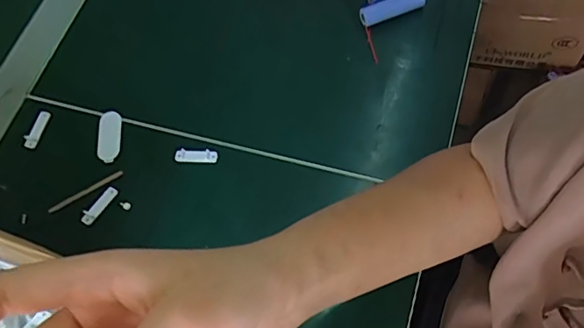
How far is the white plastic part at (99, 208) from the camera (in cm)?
44.0
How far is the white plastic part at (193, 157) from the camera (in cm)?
45.3
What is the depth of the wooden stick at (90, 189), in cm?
44.7
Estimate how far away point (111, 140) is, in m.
0.46
